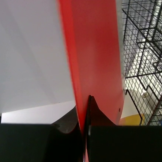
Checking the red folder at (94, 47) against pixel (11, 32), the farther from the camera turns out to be pixel (11, 32).
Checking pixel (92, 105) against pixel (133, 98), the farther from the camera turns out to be pixel (133, 98).
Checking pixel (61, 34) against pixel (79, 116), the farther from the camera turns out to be pixel (61, 34).
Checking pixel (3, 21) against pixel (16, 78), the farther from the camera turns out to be pixel (16, 78).
